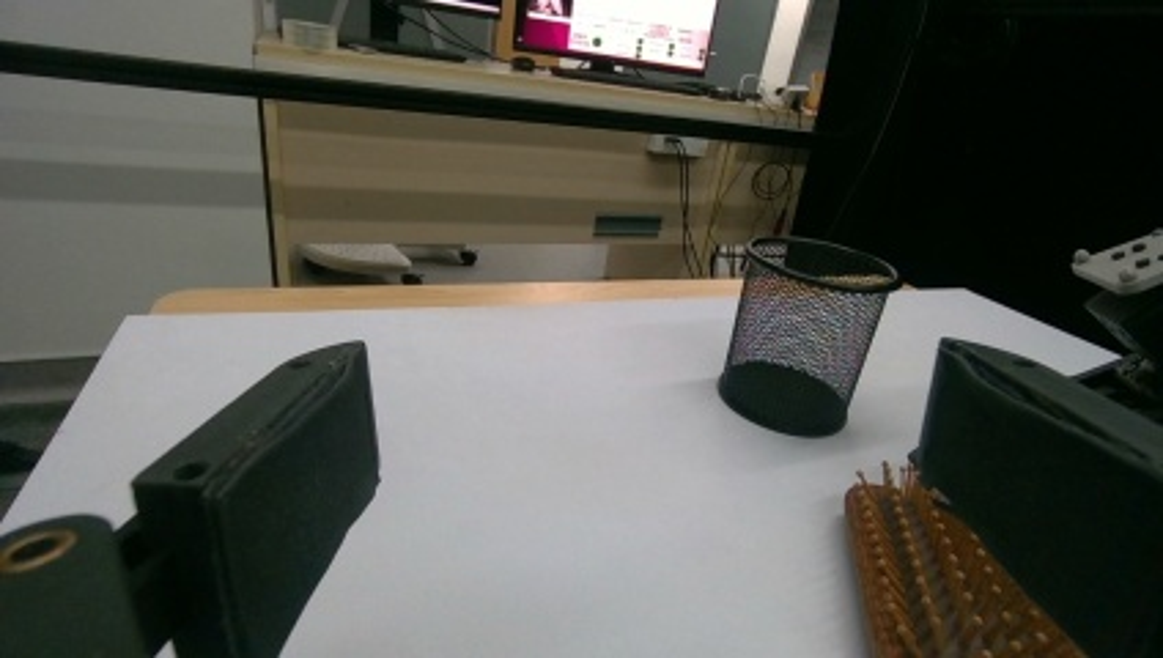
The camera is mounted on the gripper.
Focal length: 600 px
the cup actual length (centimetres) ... 12
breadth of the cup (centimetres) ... 7
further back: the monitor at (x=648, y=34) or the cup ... monitor
